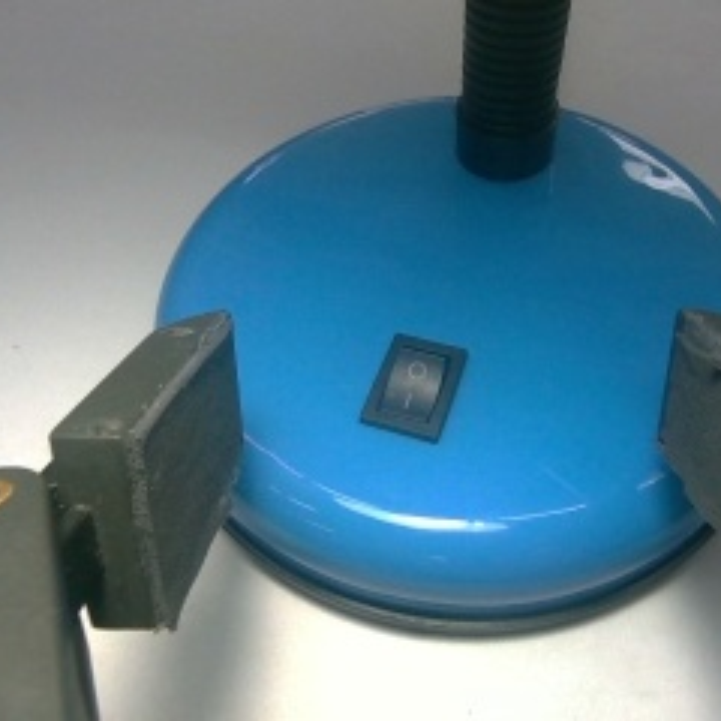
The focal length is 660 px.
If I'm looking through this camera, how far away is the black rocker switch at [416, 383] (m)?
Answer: 0.124 metres.
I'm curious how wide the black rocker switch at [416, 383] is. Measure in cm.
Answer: 1.4 centimetres, roughly.
